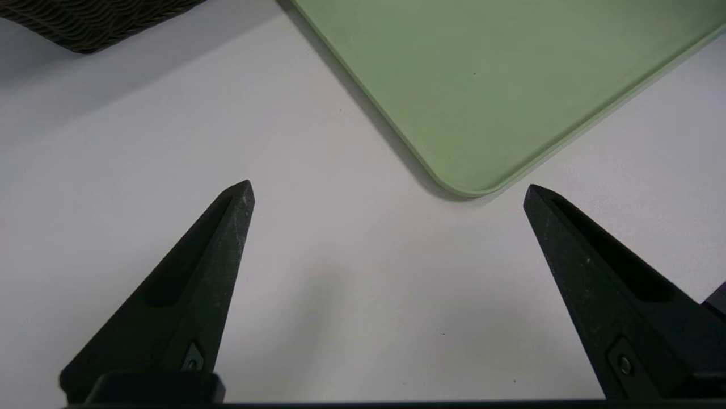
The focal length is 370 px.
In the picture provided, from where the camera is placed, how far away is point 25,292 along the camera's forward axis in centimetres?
23.5

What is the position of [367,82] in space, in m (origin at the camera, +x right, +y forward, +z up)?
(0.004, 0.290, 0.099)

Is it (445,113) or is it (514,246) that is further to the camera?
(445,113)

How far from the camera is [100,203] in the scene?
25.5 cm

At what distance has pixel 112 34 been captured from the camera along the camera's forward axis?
0.925 ft

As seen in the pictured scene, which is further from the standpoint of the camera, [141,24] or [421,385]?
[141,24]

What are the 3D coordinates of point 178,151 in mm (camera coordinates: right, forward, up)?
(-136, 269, 41)

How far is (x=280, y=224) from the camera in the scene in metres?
0.254

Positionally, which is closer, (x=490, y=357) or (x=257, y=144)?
(x=490, y=357)

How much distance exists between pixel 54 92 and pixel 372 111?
24.8 centimetres

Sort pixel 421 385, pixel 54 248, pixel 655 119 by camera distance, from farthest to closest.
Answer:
pixel 655 119 > pixel 54 248 > pixel 421 385

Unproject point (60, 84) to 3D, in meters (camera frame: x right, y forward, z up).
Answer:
(-0.237, 0.284, 0.096)

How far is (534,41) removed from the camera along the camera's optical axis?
307 millimetres

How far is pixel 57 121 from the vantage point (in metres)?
0.274

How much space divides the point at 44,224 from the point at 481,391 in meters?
0.311

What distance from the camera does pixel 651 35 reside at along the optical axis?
0.313 metres

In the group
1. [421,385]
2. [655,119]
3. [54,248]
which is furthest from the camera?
[655,119]

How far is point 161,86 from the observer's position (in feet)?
0.938

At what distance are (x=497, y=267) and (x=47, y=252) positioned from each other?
30.4 centimetres

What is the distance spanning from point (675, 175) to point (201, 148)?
0.357m

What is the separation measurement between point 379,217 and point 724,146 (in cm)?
27.6

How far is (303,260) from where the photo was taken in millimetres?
247

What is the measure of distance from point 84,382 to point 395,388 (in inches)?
7.63
